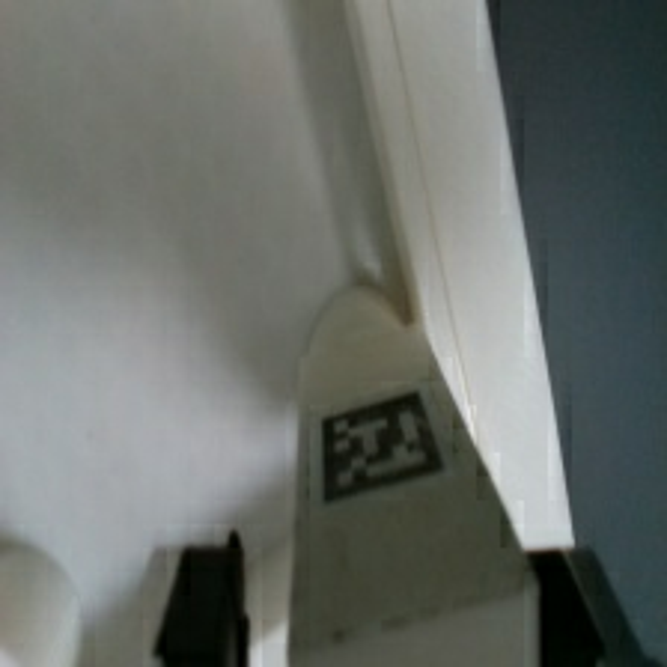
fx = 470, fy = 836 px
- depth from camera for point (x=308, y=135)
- 132 millimetres
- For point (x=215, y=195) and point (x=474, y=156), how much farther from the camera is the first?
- 21 millimetres
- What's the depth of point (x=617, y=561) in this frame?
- 169 millimetres
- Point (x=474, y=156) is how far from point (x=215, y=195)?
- 70 millimetres
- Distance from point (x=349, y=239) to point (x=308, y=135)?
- 21 millimetres
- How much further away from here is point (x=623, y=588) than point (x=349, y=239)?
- 33 millimetres
